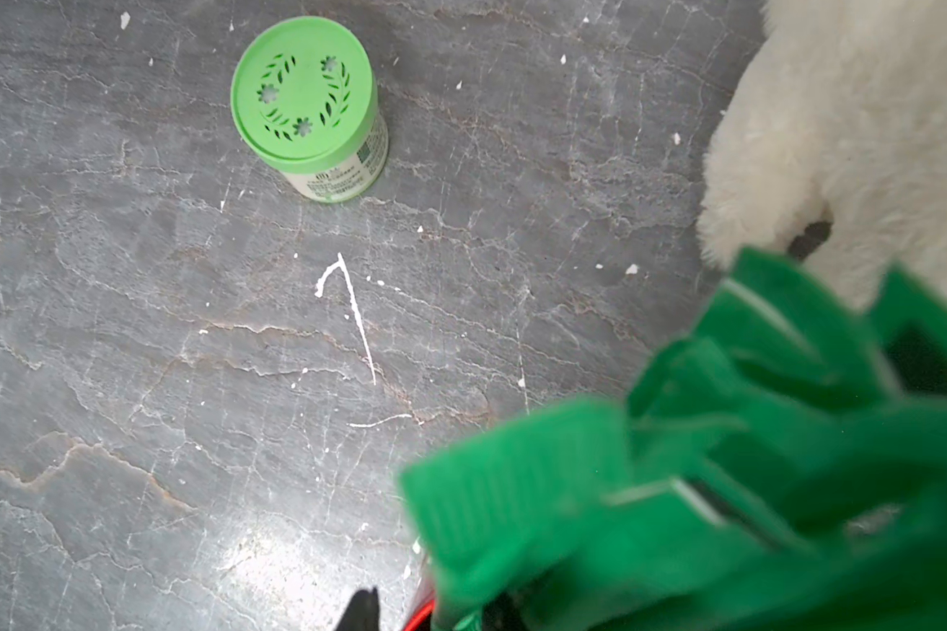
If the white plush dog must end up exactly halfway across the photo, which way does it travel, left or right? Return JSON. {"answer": "left"}
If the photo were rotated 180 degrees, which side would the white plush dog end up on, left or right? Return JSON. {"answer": "left"}
